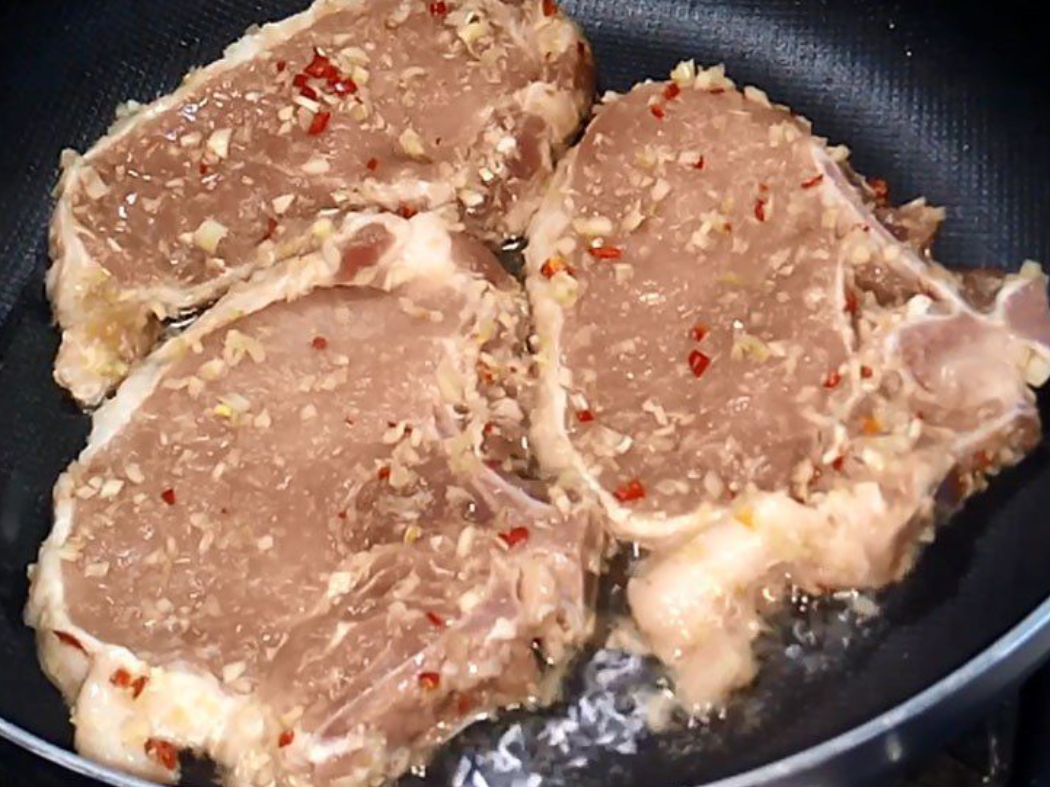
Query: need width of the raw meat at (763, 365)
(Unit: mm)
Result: It's about 121 millimeters across.
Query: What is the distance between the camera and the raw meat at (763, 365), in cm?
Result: That's 52.9 centimeters.
